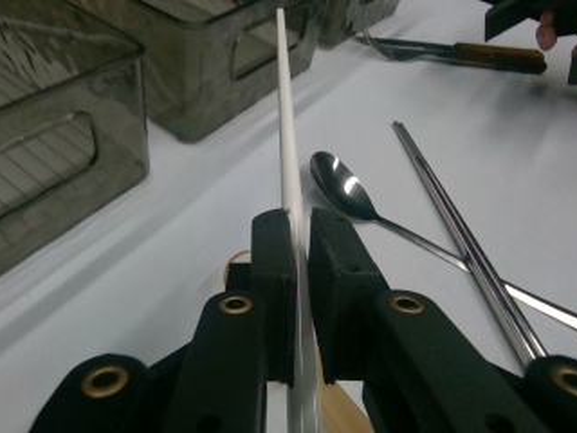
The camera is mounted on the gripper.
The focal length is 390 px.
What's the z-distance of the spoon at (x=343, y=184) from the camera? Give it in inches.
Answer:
9 in
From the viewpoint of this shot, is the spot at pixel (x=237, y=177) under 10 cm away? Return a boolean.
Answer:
false
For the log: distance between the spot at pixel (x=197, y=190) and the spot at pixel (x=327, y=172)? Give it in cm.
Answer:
7 cm
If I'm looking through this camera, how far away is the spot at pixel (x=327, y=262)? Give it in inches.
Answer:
3 in
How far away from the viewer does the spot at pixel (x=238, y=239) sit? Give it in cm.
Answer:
21 cm
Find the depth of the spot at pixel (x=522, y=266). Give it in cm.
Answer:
24 cm
